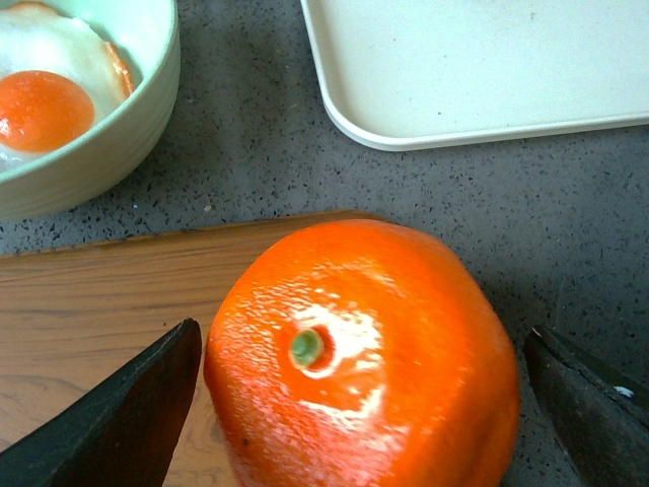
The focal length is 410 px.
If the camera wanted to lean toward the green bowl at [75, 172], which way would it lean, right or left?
left

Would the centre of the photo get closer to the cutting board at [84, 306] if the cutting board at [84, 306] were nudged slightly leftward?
no

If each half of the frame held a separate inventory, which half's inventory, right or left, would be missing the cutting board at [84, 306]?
right

